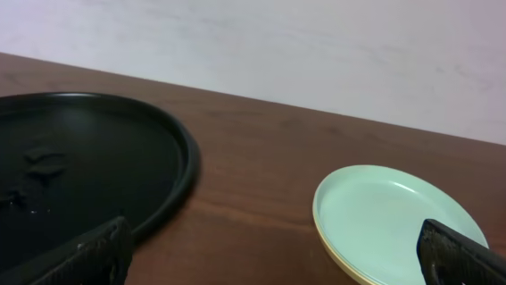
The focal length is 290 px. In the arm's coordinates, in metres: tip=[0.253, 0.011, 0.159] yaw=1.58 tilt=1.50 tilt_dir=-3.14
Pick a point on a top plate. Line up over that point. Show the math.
Top plate: pixel (394, 224)
Where the gripper would land: below the image
Offset right in the image: about 0.167 m
Offset up in the image: about 0.191 m
Image right, in the arm's axes = (cos(yaw), sin(yaw)) = (cos(1.58), sin(1.58)) = (-0.009, 1.000)
Image up, in the arm's axes = (-sin(yaw), cos(yaw)) = (-1.000, -0.009)
Move = offset right * image right + offset up * image up = 0.167 * (-0.009, 1.000) + 0.191 * (-1.000, -0.009) = (-0.193, 0.165) m
New position = tip + move = (0.253, 0.011) + (-0.193, 0.165) = (0.060, 0.176) m
Distance to move = sqrt((-0.193)^2 + 0.165^2) = 0.254 m
Lined up before the move (within 0.02 m)? 0.254 >= 0.02, so no
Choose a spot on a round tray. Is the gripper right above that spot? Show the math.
Round tray: pixel (180, 170)
Where the gripper would land: below the image
Offset right in the image: about -0.104 m
Offset up in the image: about 0.243 m
Image right, in the arm's axes = (cos(yaw), sin(yaw)) = (cos(1.58), sin(1.58)) = (-0.009, 1.000)
Image up, in the arm's axes = (-sin(yaw), cos(yaw)) = (-1.000, -0.009)
Move = offset right * image right + offset up * image up = -0.104 * (-0.009, 1.000) + 0.243 * (-1.000, -0.009) = (-0.242, -0.106) m
New position = tip + move = (0.253, 0.011) + (-0.242, -0.106) = (0.011, -0.095) m
Distance to move = sqrt((-0.242)^2 + (-0.106)^2) = 0.264 m
Lined up (within 0.02 m)? 0.264 >= 0.02, so no
